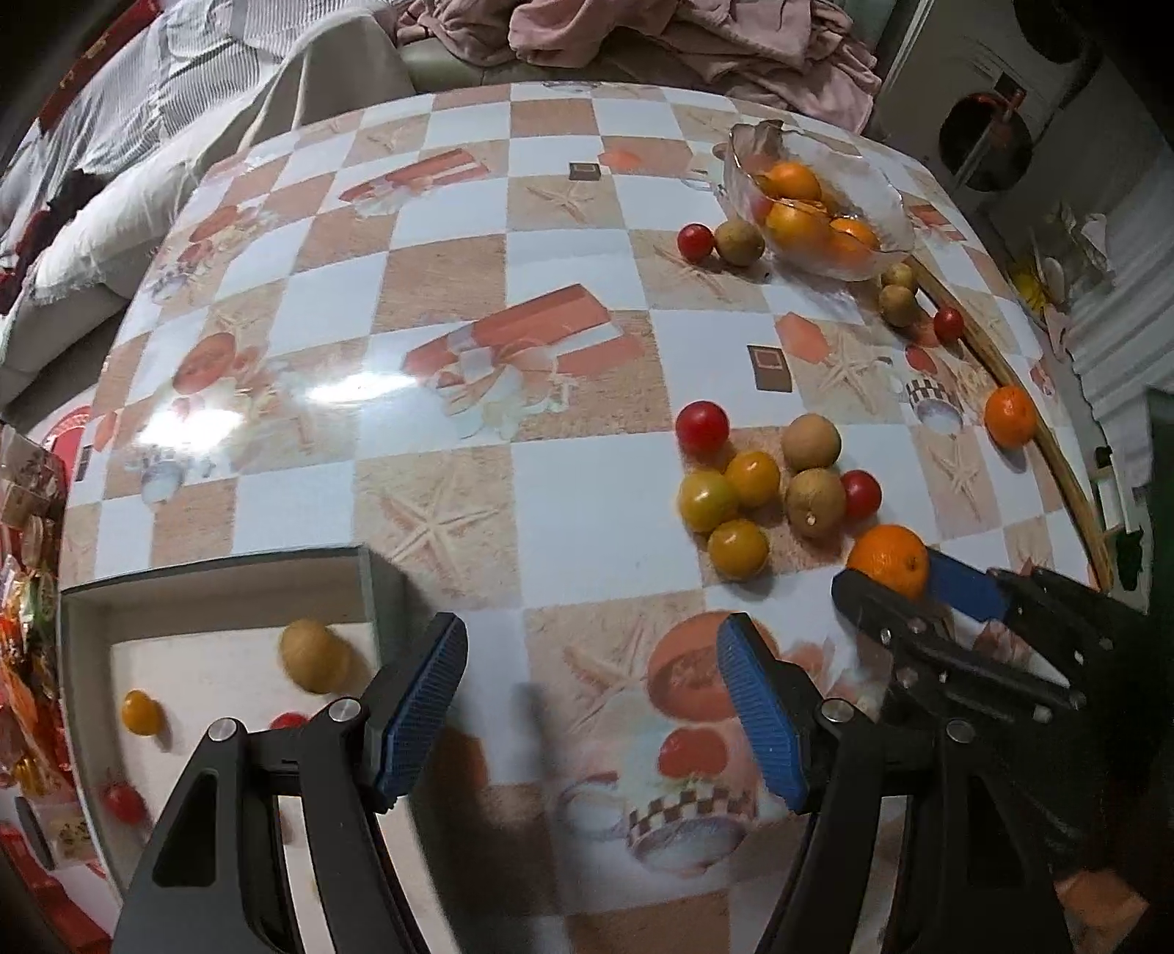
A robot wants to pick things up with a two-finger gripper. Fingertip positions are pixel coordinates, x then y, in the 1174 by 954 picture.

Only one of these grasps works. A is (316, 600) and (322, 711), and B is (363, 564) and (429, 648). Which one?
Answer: A

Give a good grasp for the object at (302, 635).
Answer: [[300, 612], [352, 703]]

